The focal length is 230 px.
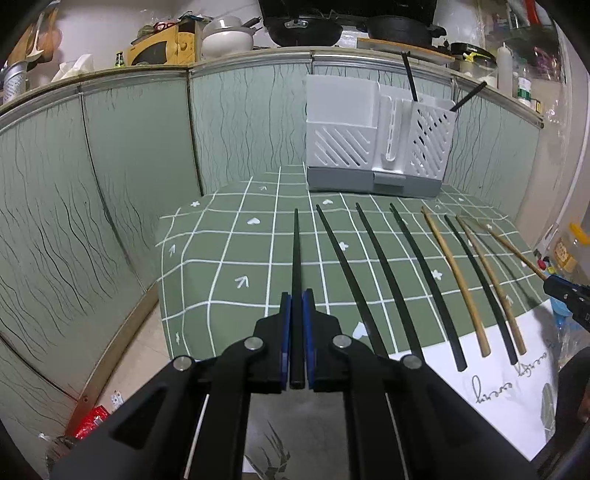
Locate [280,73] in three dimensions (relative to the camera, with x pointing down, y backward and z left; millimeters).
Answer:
(-532, -558, 43)

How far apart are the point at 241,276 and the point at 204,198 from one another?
182mm

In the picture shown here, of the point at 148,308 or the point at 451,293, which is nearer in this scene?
the point at 451,293

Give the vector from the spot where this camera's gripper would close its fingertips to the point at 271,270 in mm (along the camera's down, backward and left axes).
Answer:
(-11, -81, 21)

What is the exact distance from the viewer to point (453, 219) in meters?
0.292

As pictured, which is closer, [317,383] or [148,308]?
[317,383]

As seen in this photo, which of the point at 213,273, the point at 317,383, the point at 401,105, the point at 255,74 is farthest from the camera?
the point at 255,74

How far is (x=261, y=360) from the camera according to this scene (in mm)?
74

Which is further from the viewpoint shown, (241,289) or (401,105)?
(401,105)

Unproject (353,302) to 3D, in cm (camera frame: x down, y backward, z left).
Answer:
(4.8, -18.1, -5.0)

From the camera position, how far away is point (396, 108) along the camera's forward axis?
26.2 centimetres

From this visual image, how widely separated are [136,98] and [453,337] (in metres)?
0.820

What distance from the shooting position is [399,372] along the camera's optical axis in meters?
0.061

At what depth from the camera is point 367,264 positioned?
21.6 centimetres

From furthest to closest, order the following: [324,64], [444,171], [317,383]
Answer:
[324,64] > [444,171] > [317,383]

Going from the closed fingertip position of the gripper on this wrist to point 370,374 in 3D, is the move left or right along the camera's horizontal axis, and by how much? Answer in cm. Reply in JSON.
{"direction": "right", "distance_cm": 2.4}

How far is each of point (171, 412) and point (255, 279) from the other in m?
0.159

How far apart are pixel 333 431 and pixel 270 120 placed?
2.529ft

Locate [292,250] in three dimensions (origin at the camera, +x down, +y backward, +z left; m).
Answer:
(0.006, -0.234, 0.002)

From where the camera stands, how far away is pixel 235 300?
181mm

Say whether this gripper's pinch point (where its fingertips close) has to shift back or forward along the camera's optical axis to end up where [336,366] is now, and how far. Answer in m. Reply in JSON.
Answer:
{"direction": "back", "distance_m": 0.061}

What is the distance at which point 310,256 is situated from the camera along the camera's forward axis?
227mm

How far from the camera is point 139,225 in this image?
1.903ft

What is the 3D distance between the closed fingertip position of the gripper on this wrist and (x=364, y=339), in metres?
0.067

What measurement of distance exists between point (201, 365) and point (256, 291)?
11.9 centimetres

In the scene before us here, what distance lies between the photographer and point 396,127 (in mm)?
281

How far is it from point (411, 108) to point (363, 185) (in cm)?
14.7
